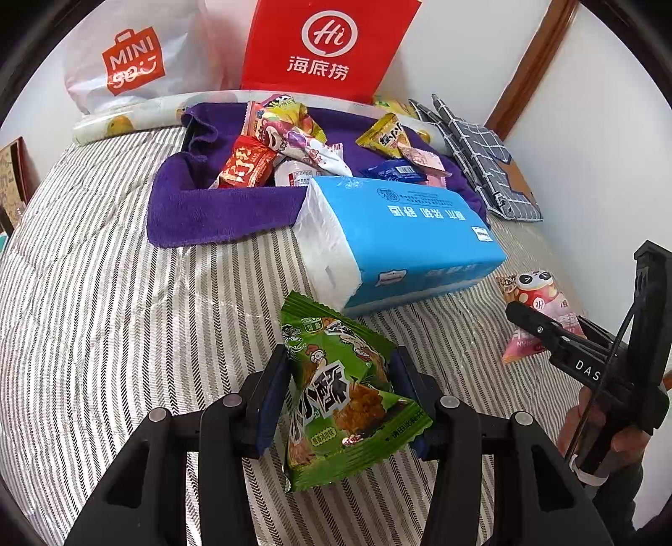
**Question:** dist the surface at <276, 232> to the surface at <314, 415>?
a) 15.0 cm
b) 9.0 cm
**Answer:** a

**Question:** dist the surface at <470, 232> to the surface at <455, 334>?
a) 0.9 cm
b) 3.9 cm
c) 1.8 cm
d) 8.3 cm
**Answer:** d

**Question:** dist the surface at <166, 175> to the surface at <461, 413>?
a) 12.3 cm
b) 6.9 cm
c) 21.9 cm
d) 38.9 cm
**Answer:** c

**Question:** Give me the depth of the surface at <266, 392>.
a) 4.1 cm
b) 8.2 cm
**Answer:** b

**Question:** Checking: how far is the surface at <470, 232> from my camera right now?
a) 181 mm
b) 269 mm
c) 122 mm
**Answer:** a

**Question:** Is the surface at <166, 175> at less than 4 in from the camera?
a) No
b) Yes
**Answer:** a

